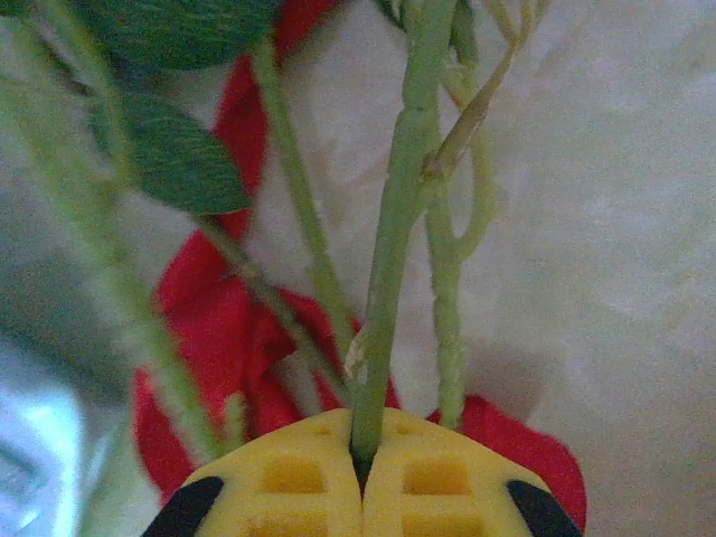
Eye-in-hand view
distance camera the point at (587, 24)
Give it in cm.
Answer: It's about 8.7 centimeters away.
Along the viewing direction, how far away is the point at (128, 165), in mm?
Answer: The camera is 79 millimeters from the point at (128, 165).
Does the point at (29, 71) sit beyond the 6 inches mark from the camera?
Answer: no
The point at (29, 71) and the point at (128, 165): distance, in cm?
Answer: It comes to 5.6 centimeters.
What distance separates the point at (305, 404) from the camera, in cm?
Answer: About 11.6 centimeters from the camera.
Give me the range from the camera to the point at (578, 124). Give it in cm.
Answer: Approximately 9.1 centimeters.
